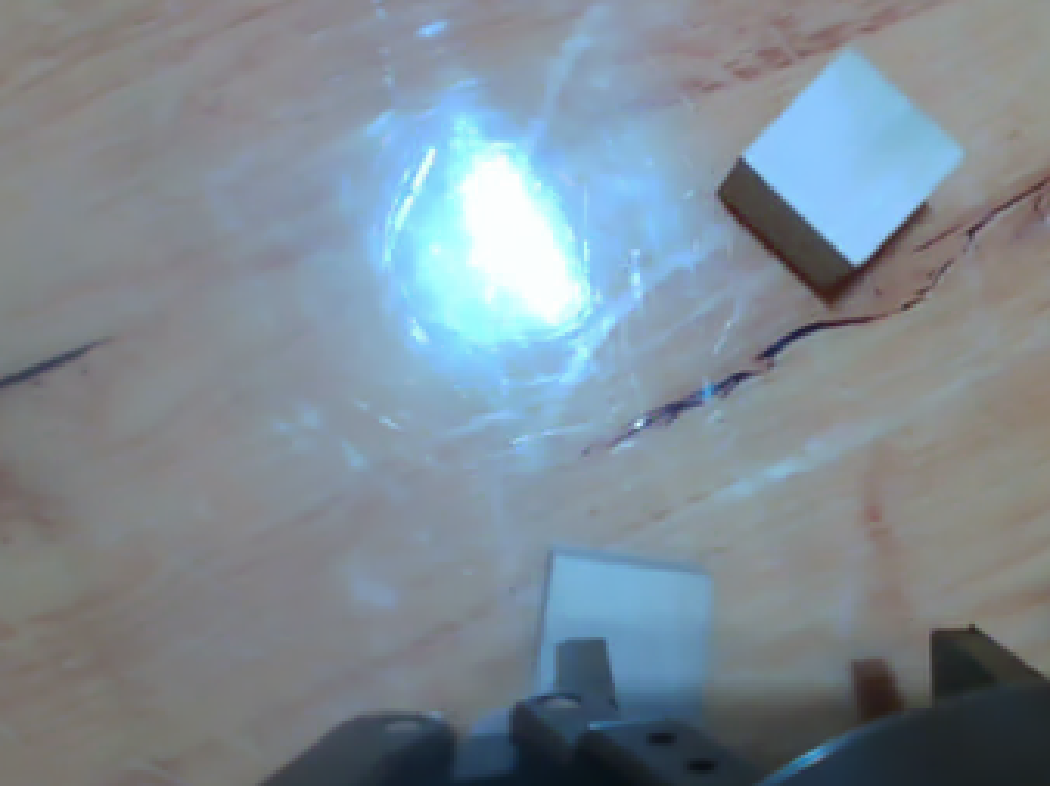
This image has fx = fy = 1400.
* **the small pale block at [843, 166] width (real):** 3.8 centimetres
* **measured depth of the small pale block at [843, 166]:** 25.8 centimetres
